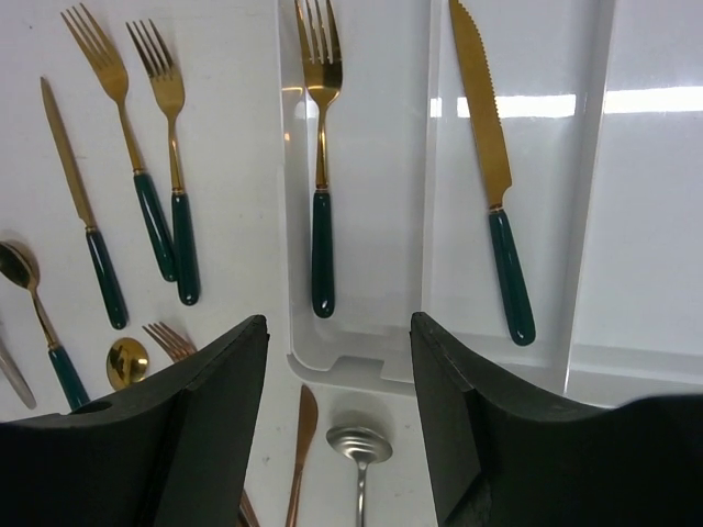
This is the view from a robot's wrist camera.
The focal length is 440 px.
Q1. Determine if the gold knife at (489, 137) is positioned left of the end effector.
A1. No.

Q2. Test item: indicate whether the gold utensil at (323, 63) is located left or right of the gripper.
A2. Left.

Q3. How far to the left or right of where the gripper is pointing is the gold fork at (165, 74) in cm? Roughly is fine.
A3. 12 cm to the left.

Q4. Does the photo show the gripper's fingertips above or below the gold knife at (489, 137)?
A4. Below.

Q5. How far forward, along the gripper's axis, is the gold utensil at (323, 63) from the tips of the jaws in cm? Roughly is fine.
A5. 17 cm.

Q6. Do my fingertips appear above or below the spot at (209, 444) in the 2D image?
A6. Above.

